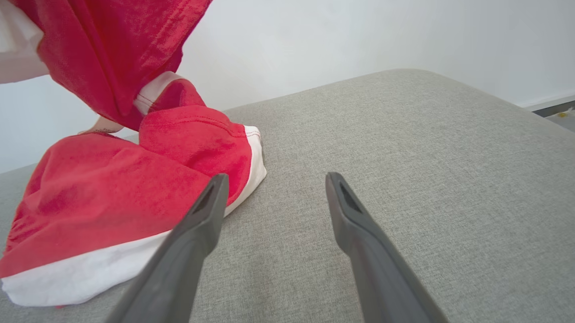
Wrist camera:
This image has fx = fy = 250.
am i right that the garment located at (115, 195) is further from camera than the surface at (290, 82) No
Estimate the true distance between the surface at (290, 82) and the garment located at (115, 195). Give it in mm. Answer in a sentence. The straight-line distance between the surface at (290, 82) and the garment located at (115, 195) is 482 mm.
Let me know the depth of the surface at (135, 170). Give it in mm. Answer in a sentence. From where the picture was taken, the surface at (135, 170) is about 180 mm away.
Range to the surface at (113, 250) in mm? Answer in a sentence. Relative to the camera, the surface at (113, 250) sits at a depth of 170 mm.
